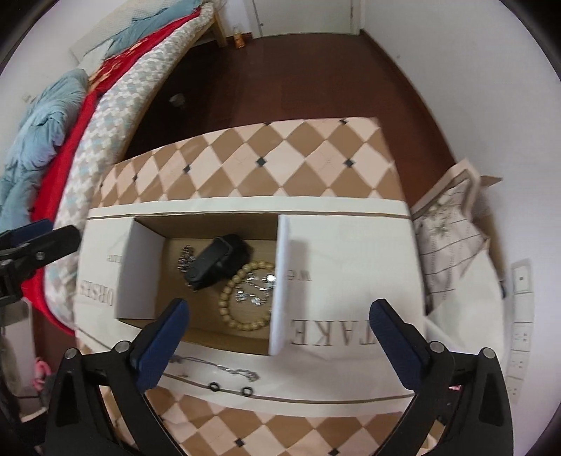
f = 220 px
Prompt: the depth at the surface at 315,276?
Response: 23.5 centimeters.

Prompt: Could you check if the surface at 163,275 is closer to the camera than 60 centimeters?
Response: Yep.

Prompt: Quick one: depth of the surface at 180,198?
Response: 29.0 centimeters.

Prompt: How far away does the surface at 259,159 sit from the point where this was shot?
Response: 28.9 centimeters.

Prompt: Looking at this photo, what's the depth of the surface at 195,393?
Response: 20.7 centimeters.

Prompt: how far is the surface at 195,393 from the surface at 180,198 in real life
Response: 27.1 centimeters.

